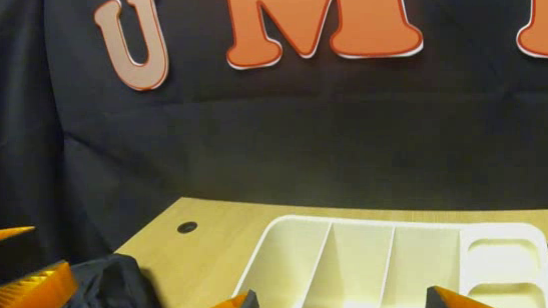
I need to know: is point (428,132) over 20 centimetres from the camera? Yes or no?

yes

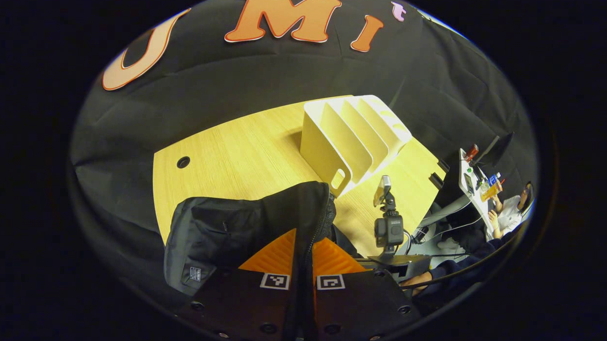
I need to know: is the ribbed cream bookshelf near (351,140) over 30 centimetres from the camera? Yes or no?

yes

